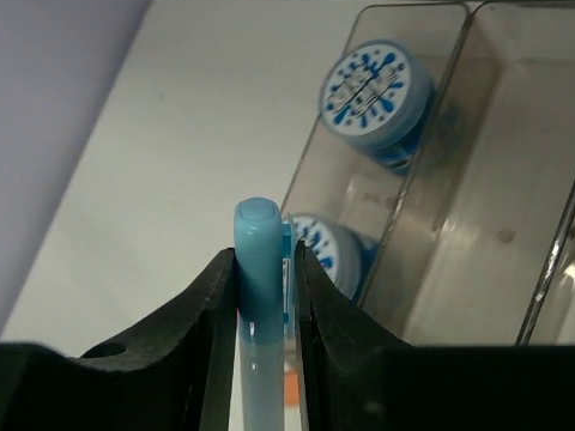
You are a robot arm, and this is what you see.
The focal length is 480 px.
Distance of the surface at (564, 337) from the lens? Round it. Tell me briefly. About 24 centimetres.
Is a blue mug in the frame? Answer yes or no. No
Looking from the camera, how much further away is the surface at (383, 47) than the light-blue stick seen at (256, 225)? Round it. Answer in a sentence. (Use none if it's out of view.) The surface at (383, 47) sits 13 centimetres further back.
